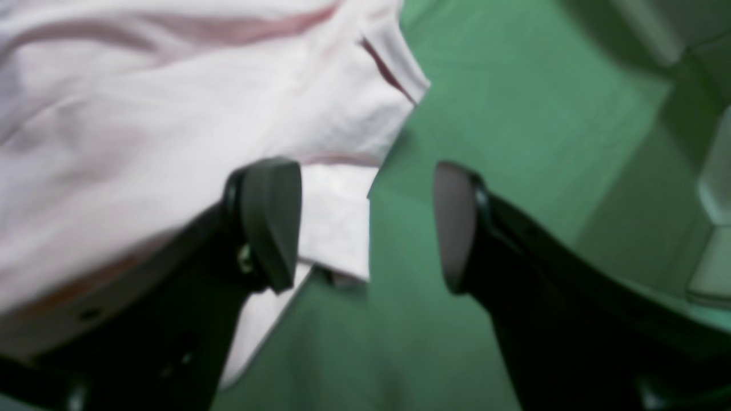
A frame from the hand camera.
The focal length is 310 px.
the green table at (513, 114) camera range:
303 mm.
depth offset pixel (645, 277) relative to the t-shirt at (171, 131):
111 mm.
pixel (678, 82) camera depth:
366 mm.
Distance (the t-shirt at (171, 131), pixel (274, 45)):
102 mm.
depth at pixel (689, 194):
355 mm.
pixel (702, 250) z distance from camera:
354 mm.
camera-to-pixel (274, 45) distance:
247 mm.
